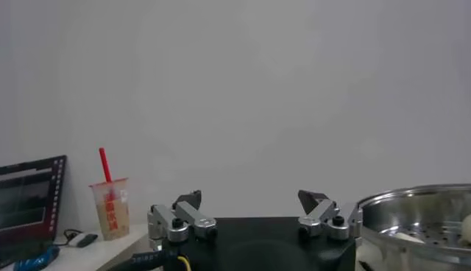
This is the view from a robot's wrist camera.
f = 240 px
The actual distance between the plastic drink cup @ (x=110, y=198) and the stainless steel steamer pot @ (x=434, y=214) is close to 27.3 in.
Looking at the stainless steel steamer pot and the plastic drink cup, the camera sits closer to the stainless steel steamer pot.
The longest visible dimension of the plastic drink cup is 5.3 in.
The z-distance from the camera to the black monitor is 28.1 in.
